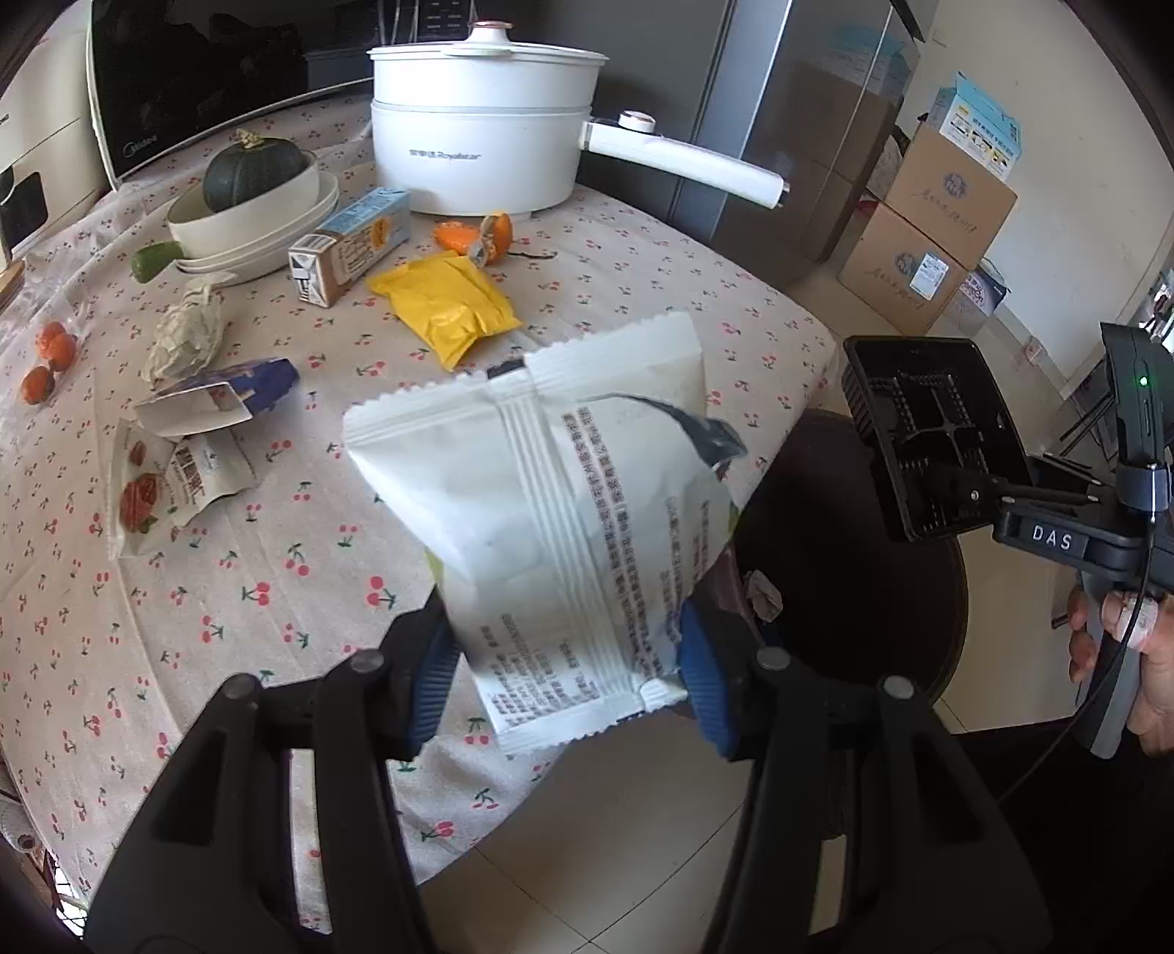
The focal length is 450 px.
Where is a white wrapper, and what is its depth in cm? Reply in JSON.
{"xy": [558, 500], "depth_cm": 8.3}
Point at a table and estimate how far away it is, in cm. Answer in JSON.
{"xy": [221, 573], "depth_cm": 17.4}
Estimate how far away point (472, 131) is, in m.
0.294
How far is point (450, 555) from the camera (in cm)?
8.7
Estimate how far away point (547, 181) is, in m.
0.368
